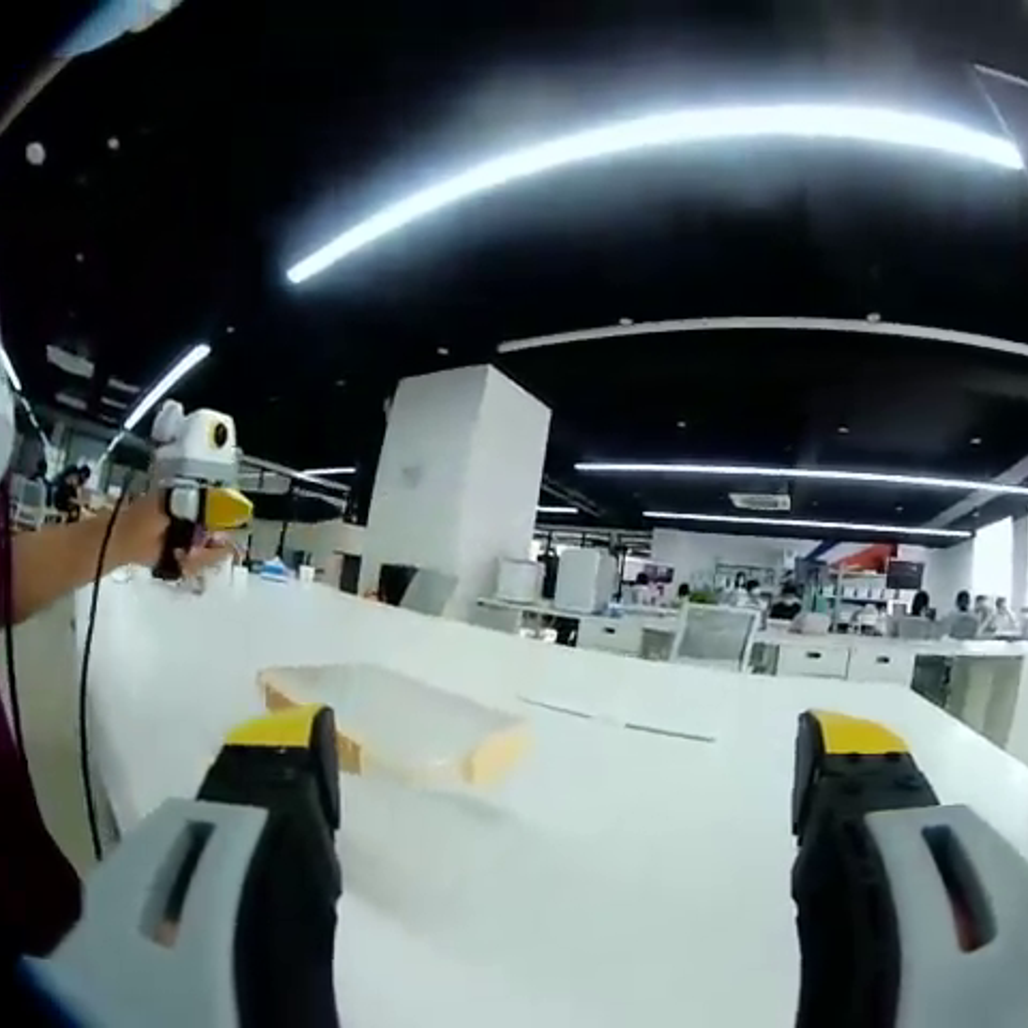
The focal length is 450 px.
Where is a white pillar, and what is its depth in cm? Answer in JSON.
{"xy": [461, 465], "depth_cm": 341.5}
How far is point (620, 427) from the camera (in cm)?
467.7
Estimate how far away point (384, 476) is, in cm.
377.7
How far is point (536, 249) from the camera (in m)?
2.39
